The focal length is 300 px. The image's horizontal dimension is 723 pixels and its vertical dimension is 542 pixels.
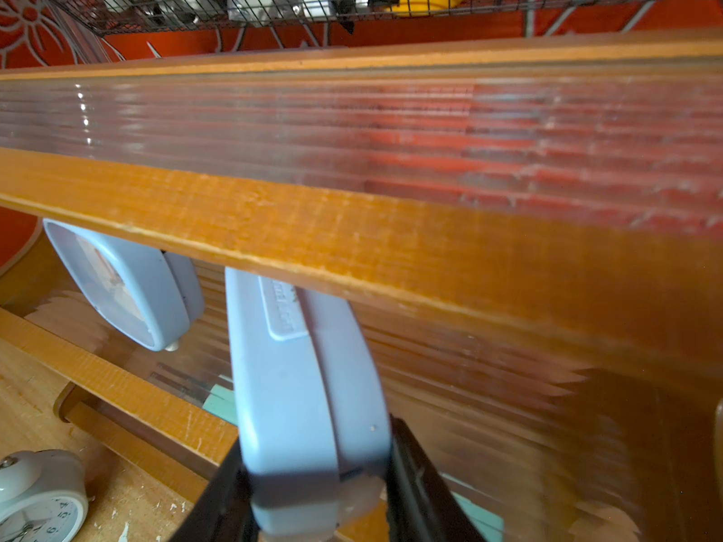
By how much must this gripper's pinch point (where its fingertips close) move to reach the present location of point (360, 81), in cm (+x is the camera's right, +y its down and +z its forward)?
(1.1, -11.4, 1.6)

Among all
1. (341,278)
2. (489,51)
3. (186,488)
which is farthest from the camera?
(186,488)

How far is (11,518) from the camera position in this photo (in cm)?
22.1

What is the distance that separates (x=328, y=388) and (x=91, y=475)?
1.322ft

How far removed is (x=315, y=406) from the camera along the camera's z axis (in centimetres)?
7.1

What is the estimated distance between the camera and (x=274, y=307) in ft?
0.272

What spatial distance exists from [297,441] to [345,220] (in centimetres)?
4.7

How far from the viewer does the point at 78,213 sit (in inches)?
3.03

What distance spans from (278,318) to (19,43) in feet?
2.524

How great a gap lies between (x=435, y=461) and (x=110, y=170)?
0.317m

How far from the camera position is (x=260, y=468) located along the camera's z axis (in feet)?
0.216

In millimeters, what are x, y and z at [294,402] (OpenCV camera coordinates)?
(-16, 29, 70)

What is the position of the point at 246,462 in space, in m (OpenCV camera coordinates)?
(-0.029, 0.044, 0.072)

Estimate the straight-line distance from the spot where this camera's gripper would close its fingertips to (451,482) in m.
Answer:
0.240

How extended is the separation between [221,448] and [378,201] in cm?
16.7

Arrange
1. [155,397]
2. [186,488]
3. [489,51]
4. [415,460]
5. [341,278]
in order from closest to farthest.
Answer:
[341,278]
[415,460]
[489,51]
[155,397]
[186,488]

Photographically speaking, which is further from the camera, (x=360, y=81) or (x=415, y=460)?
(x=360, y=81)

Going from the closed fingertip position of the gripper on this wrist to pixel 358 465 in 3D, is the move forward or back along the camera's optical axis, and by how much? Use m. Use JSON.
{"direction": "back", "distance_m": 0.024}

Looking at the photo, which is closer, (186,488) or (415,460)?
(415,460)

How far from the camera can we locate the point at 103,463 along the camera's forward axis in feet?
0.995

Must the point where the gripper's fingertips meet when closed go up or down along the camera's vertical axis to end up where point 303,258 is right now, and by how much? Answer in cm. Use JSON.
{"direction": "up", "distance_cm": 5.1}

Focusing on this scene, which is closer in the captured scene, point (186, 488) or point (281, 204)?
point (281, 204)

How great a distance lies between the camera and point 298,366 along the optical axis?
0.246ft

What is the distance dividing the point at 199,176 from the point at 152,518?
356 mm

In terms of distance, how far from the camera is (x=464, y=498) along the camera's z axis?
27.3 centimetres

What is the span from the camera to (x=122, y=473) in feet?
0.976

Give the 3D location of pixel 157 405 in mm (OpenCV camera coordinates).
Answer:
(-129, 79, 178)
